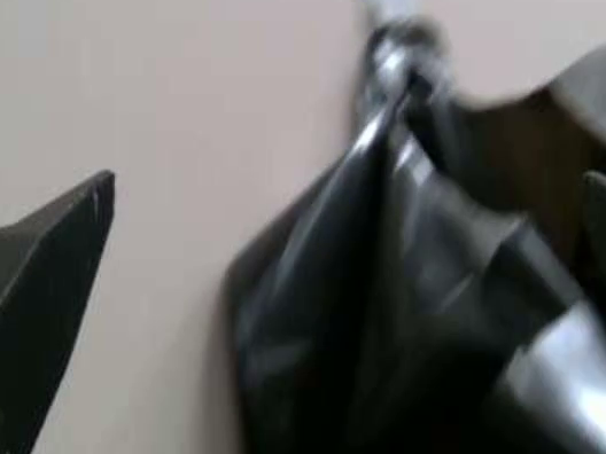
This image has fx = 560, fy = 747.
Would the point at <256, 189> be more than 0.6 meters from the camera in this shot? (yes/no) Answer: No.
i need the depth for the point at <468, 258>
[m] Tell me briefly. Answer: The point at <468, 258> sits 0.307 meters from the camera.
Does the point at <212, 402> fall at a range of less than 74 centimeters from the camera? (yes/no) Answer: Yes.
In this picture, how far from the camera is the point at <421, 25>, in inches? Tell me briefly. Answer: The point at <421, 25> is at a depth of 15.7 inches.
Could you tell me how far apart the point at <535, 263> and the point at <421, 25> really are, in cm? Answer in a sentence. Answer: A straight line from the point at <535, 263> to the point at <421, 25> would be 16.4 centimeters long.
